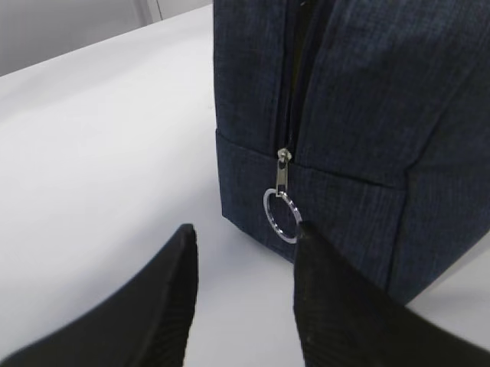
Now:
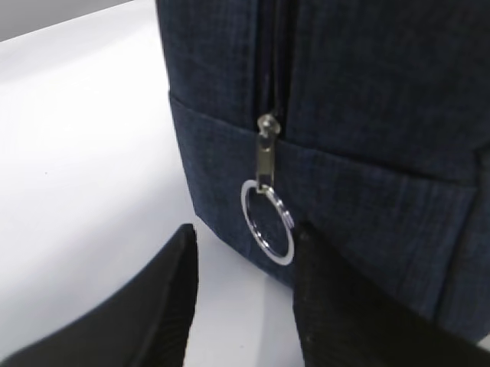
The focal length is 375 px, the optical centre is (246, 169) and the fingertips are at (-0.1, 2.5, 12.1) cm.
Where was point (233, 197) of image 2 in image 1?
[257, 200]
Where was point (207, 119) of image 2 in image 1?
[243, 150]
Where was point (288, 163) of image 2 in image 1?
[295, 177]
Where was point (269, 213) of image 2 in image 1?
[283, 210]
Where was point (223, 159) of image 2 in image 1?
[252, 175]
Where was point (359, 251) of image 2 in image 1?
[340, 233]
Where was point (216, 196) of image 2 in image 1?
[244, 200]
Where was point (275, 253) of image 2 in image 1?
[286, 236]
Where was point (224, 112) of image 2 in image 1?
[255, 145]
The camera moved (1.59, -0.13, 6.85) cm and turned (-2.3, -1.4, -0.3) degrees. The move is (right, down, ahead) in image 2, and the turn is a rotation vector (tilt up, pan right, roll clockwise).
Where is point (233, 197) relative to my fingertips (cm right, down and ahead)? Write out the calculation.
In image 1: (257, 200)
Lens distortion: small
Without the rotation = (257, 200) rotated by (2.3, 1.4, 0.3) degrees = (266, 185)
Parallax in x = 266 - 233 = 33 px
Pixels from centre = 266 - 246 = 20 px
Depth = (focal length × move right - pixels from centre × move ahead) / parallax = (375 × 1.59 - 20 × 6.85) / 33 = (596.25 - 137) / 33 = 459.25 / 33 = 13.9 cm
Right of the camera = (x - centre x) × depth / focal length = (233 - 246) × 13.9 / 375 = -0.5 cm
Down from the camera = (y - centre y) × depth / focal length = (197 - 169) × 13.9 / 375 = 1.0 cm
From the fingertips = (right, down, depth) - fingertips = (-0.5, 1.0, 13.9) - (-0.1, 2.5, 12.1) = (-0.4, -1.5, 1.8) cm
If I closed now, would that point be between the fingertips? no
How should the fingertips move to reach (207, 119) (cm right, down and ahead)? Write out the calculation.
In image 1: (243, 150)
Lens distortion: small
Without the rotation = (243, 150) rotated by (2.3, 1.4, 0.3) degrees = (252, 135)
Parallax in x = 252 - 207 = 45 px
Pixels from centre = 252 - 246 = 6 px
Depth = (focal length × move right - pixels from centre × move ahead) / parallax = (375 × 1.59 - 6 × 6.85) / 45 = (596.25 - 41.1) / 45 = 555.15 / 45 = 12.3 cm
Right of the camera = (x - centre x) × depth / focal length = (207 - 246) × 12.3 / 375 = -1.3 cm
Down from the camera = (y - centre y) × depth / focal length = (119 - 169) × 12.3 / 375 = -1.6 cm
From the fingertips = (right, down, depth) - fingertips = (-1.3, -1.6, 12.3) - (-0.1, 2.5, 12.1) = (-1.2, -4.1, 0.2) cm
If I closed now, would that point be between the fingertips? no
